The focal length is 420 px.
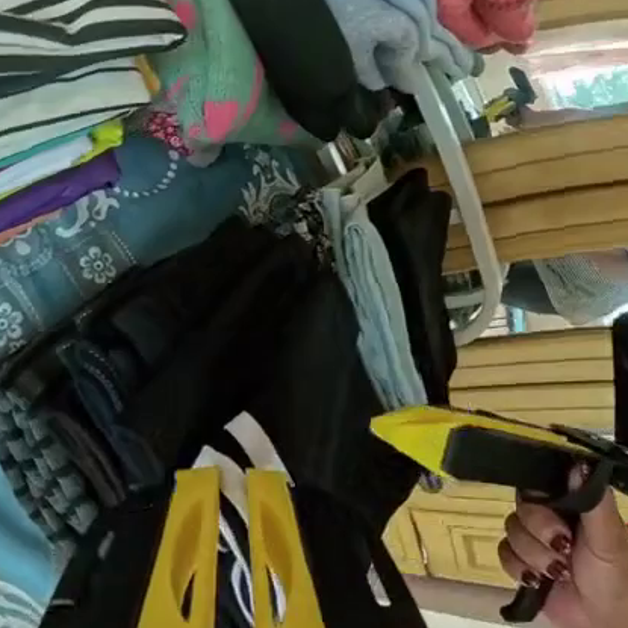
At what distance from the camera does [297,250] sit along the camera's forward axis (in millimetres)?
406

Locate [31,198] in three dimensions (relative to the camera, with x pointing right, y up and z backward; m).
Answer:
(-0.246, 0.128, -0.347)

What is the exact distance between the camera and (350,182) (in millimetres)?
554

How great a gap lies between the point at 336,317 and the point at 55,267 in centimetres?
32.3

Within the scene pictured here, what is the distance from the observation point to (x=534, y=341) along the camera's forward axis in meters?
1.135

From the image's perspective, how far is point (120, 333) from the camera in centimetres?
29.8

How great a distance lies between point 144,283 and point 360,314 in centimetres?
20.8

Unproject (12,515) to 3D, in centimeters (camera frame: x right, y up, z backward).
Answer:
(-31.5, -18.7, -33.3)

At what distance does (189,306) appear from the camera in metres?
0.336

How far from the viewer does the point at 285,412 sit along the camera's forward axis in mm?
329

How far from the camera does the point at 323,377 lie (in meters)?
0.364

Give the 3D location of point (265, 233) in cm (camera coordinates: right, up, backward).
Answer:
(-4.2, 7.5, -40.6)

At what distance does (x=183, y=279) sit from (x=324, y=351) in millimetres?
132

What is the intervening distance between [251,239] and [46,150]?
19.1 centimetres

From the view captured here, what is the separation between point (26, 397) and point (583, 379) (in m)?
1.268

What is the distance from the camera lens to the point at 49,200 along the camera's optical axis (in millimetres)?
364

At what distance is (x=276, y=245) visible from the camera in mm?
397
